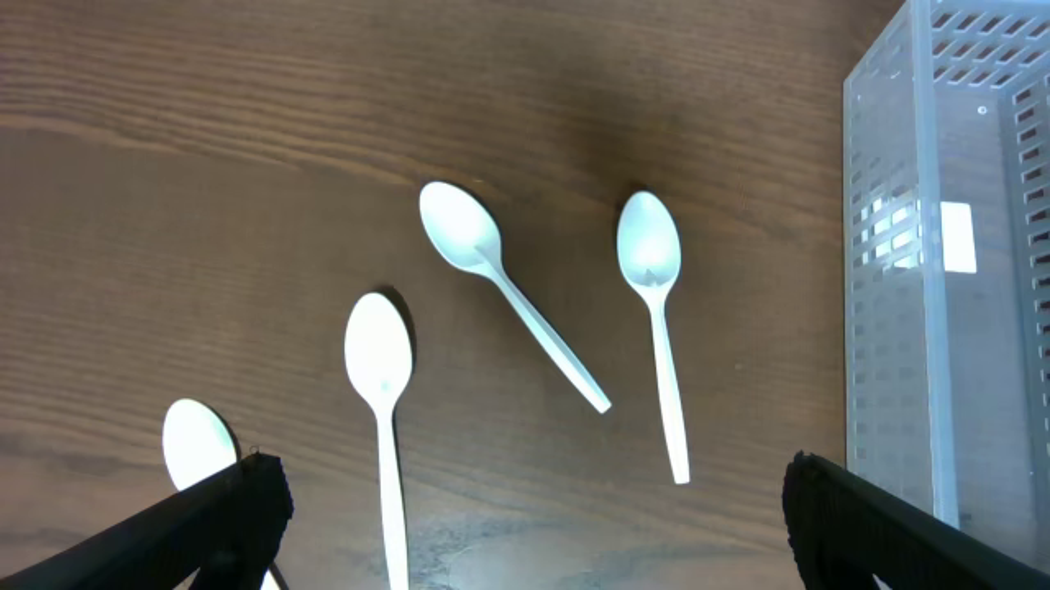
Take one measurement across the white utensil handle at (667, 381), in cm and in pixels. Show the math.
Real span ≈ 10.1 cm
Opposite edges: (656, 306), (682, 483)
Apparent span = √((682 − 656)² + (483 − 306)²) = 179 px
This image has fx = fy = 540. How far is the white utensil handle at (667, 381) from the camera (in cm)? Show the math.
Distance from the camera = focal length × real span / apparent span = 540 × 10.1 / 179 = 30.5 cm
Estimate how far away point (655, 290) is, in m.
0.314
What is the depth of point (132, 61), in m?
0.361
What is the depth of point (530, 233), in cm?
33.1
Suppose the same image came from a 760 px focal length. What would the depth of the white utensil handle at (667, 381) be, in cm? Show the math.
Distance from the camera = focal length × real span / apparent span = 760 × 10.1 / 179 = 42.9 cm
